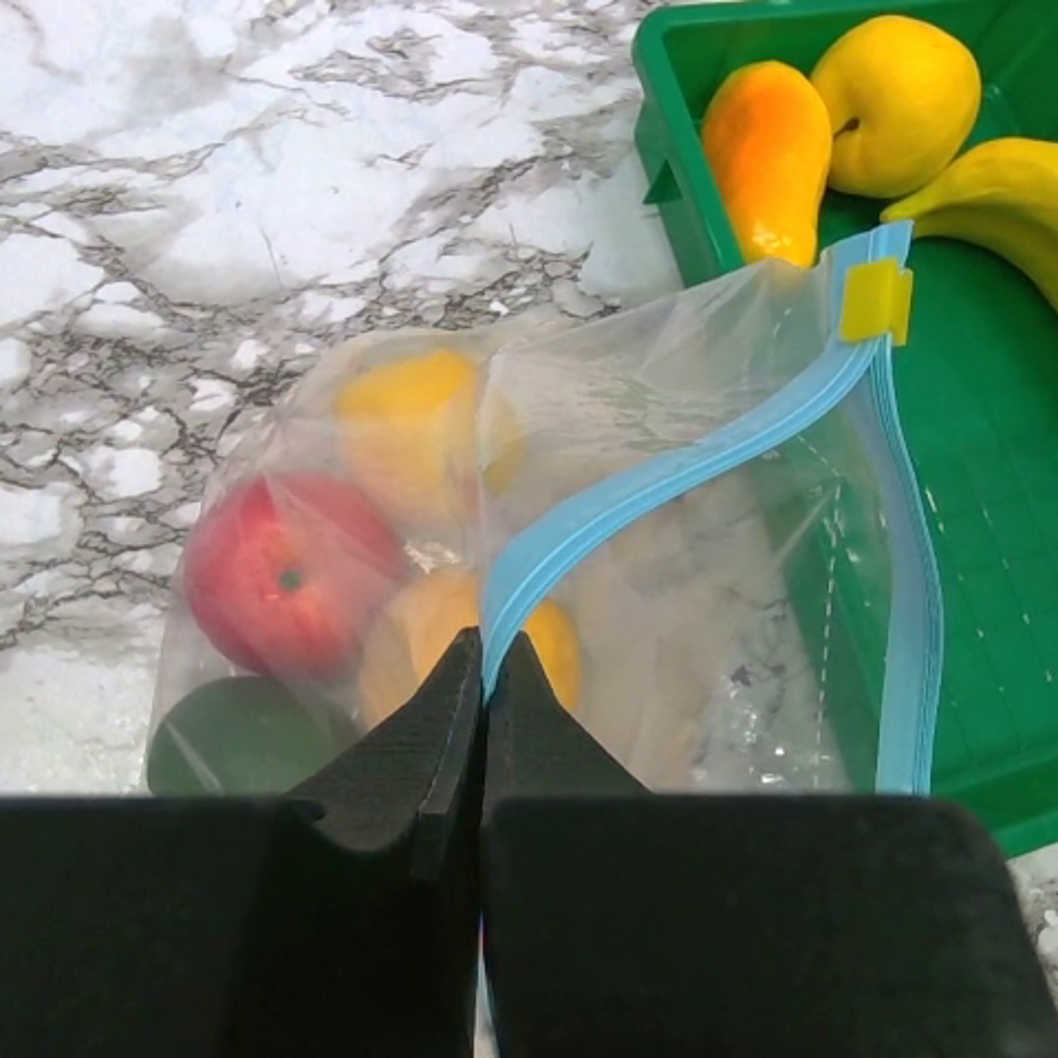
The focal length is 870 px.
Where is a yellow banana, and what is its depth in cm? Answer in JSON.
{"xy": [1039, 203], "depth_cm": 38.7}
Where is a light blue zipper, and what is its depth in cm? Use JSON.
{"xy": [549, 549], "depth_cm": 13.4}
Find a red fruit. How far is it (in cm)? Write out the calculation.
Position in the image: (294, 560)
Opposite edges: (234, 662), (338, 481)
Size in the image = √((338 − 234)² + (662 − 481)²) = 209 px
Real size ≈ 7.1 cm
Depth = focal length × real size ÷ size in the image = 870 × 7.1 ÷ 209 = 29.6 cm
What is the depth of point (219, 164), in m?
0.391
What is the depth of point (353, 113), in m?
0.409
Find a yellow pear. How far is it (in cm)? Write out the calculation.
Position in the image: (895, 82)
Opposite edges: (829, 116), (979, 90)
Size in the image = √((979 − 829)² + (116 − 90)²) = 152 px
Real size ≈ 6.5 cm
Depth = focal length × real size ÷ size in the image = 870 × 6.5 ÷ 152 = 37.2 cm
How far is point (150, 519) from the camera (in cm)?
34.7
